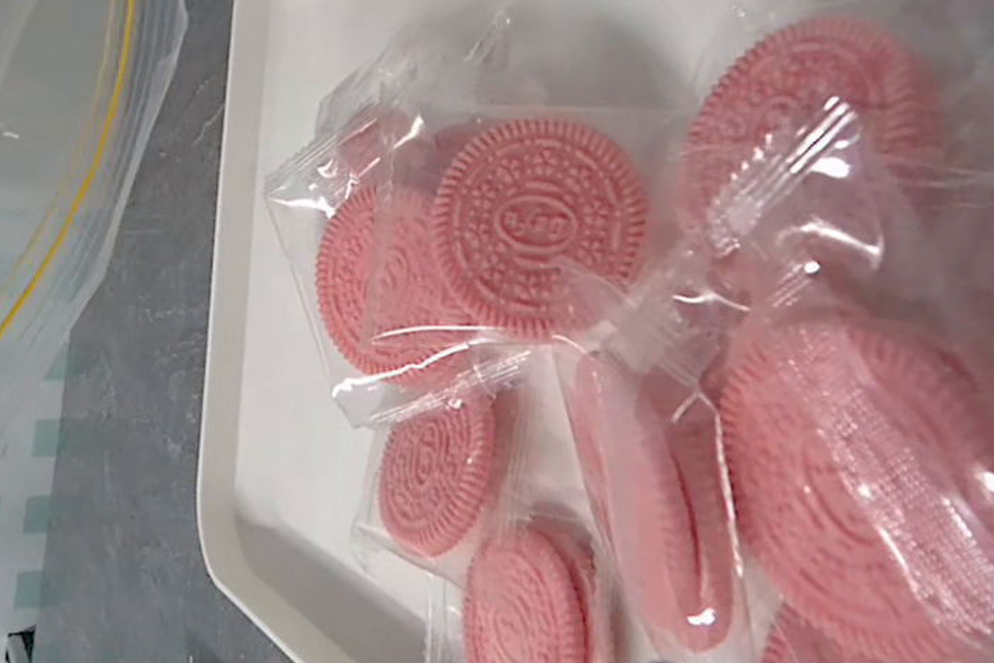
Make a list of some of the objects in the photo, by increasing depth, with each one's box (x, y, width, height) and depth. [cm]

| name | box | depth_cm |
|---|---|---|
| pink round cookie | [564, 354, 172, 298] | 14.8 |
| pink round cookie | [675, 15, 268, 218] | 14.9 |
| pink round cookie | [431, 118, 218, 219] | 19.2 |
| pink round cookie | [314, 181, 137, 194] | 22.1 |
| pink round cookie | [376, 395, 131, 164] | 23.7 |

